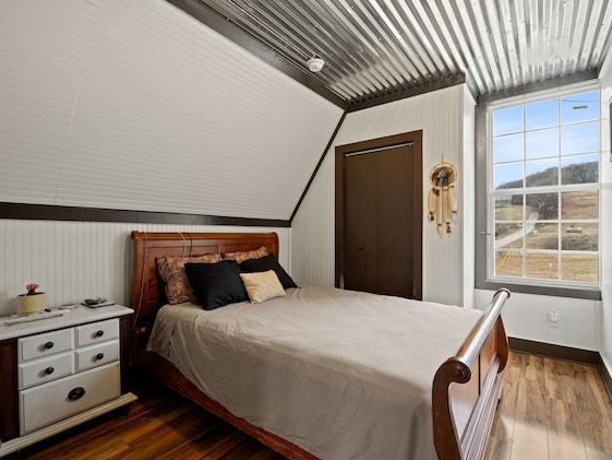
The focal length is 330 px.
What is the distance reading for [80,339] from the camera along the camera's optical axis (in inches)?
77.2

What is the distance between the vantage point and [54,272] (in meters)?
2.29

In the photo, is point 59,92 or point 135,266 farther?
point 135,266

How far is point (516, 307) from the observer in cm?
346

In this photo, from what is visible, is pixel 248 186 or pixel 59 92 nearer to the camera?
pixel 59 92

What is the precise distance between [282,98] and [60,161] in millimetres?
1816

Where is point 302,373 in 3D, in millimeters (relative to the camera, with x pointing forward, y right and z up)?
(1608, -18, -688)

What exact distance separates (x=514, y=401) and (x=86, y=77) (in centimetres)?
356

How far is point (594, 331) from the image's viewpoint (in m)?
3.12

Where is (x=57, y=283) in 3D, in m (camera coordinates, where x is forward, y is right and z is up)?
(2.30, -1.77, -0.38)

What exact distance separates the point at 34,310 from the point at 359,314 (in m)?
2.13

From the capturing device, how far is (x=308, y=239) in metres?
4.23

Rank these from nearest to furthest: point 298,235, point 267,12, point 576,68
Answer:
point 267,12, point 576,68, point 298,235

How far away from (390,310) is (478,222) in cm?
179

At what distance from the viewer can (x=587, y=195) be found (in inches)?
127

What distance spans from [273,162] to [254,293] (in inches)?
56.6

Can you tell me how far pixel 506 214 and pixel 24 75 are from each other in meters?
4.11

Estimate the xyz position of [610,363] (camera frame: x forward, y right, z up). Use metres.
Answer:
(2.71, 2.36, -1.04)

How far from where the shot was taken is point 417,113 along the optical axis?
11.2 feet

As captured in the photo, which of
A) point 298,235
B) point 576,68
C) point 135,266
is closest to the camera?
point 135,266

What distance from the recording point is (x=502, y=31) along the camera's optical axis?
8.34ft

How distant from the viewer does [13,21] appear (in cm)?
159

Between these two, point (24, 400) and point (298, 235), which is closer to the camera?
point (24, 400)
